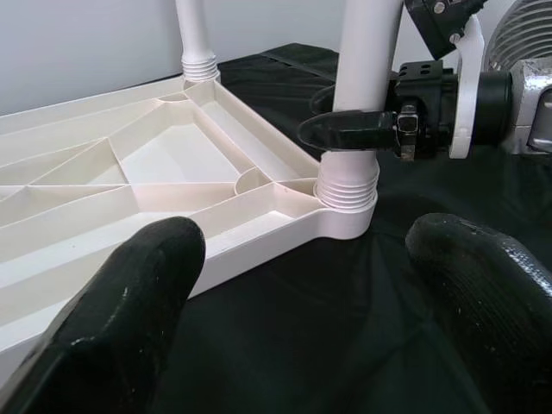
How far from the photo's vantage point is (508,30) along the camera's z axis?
42.7 cm

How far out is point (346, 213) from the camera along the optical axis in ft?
0.846

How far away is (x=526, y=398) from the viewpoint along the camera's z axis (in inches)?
2.42

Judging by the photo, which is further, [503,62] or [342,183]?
[503,62]

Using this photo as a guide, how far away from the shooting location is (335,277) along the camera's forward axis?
0.247m

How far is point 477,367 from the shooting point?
73 millimetres

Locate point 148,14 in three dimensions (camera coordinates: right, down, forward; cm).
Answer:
(-18.2, -26.8, 48.3)

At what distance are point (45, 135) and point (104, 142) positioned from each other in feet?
0.228

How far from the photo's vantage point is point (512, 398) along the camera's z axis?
64mm

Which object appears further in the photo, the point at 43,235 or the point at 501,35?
the point at 501,35

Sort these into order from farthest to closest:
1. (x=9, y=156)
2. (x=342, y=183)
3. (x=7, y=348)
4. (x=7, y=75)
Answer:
(x=7, y=75) → (x=9, y=156) → (x=342, y=183) → (x=7, y=348)

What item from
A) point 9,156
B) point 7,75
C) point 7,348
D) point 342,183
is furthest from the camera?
point 7,75

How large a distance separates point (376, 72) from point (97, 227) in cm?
23.0

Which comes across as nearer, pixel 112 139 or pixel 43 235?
pixel 43 235

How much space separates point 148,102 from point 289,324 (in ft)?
1.001

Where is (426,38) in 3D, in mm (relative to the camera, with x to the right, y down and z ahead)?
(77, -88, 181)

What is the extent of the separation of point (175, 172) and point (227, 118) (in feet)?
0.357

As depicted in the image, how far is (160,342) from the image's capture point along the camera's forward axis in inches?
2.74

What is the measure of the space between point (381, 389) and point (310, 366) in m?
0.040

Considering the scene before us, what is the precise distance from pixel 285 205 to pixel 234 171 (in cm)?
7.5

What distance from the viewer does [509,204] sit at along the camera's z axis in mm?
306

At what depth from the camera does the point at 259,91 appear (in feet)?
1.633

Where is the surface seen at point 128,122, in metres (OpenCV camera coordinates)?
(-0.165, -0.092, 0.379)
